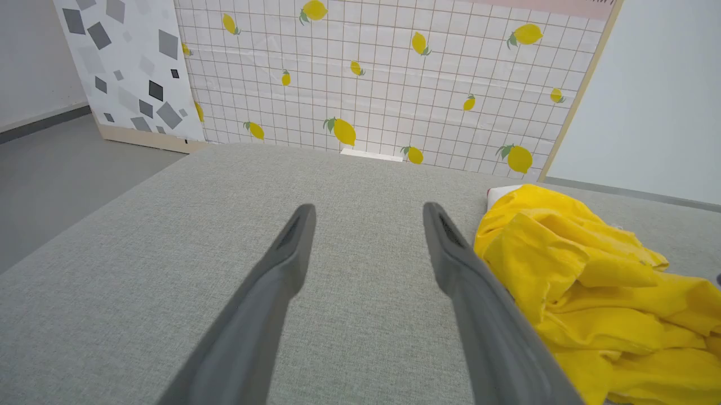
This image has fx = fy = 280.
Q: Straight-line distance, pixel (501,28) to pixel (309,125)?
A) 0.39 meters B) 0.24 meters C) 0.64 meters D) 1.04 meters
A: C
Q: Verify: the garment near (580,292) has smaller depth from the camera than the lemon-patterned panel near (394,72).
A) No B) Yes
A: B
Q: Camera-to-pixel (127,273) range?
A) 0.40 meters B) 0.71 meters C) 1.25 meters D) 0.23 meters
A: D
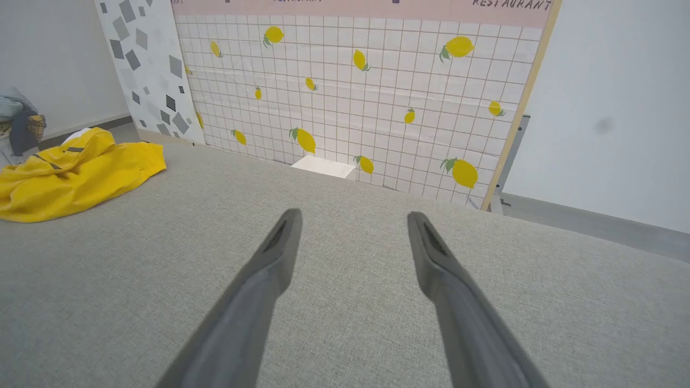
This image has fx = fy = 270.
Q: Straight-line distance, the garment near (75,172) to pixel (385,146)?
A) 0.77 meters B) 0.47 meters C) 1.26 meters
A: A
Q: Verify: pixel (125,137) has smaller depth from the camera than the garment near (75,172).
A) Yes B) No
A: B
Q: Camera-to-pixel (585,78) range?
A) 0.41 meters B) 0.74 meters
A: B
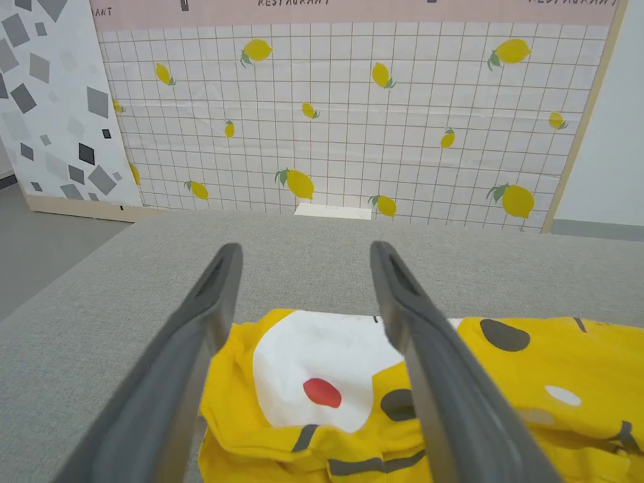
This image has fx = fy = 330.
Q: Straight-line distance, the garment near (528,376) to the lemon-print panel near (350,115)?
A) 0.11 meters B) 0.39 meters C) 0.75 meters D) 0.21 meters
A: C
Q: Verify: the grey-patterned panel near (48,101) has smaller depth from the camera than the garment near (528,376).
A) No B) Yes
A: A
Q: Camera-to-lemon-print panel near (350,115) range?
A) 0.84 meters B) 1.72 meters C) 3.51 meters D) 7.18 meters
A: A
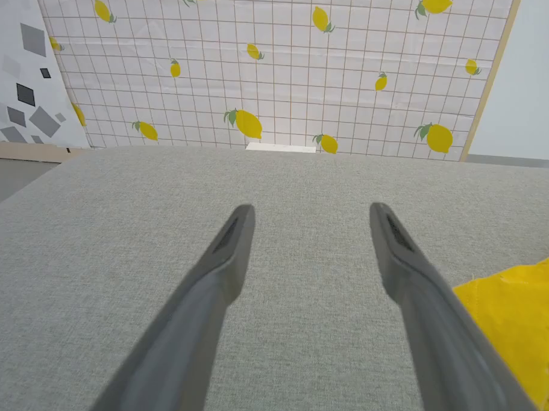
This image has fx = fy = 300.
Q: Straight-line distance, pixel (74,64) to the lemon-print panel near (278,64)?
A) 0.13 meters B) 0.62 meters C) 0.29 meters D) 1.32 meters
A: B
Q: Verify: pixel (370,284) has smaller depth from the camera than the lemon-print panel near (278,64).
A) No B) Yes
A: B
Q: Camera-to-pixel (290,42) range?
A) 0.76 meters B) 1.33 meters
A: A
